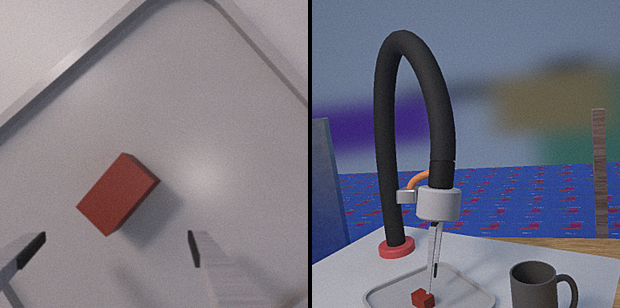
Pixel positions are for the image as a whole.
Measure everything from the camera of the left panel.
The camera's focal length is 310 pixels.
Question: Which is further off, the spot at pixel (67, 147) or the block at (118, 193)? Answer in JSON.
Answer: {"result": "spot at pixel (67, 147)"}

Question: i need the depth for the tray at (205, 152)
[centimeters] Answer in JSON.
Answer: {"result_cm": 17.6}

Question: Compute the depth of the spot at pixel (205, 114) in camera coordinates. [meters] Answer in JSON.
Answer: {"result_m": 0.178}

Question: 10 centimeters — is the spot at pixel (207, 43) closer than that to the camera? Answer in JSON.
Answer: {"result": false}

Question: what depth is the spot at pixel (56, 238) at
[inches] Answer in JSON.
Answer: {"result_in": 7.5}

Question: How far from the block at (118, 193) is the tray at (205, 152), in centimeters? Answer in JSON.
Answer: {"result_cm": 5.4}

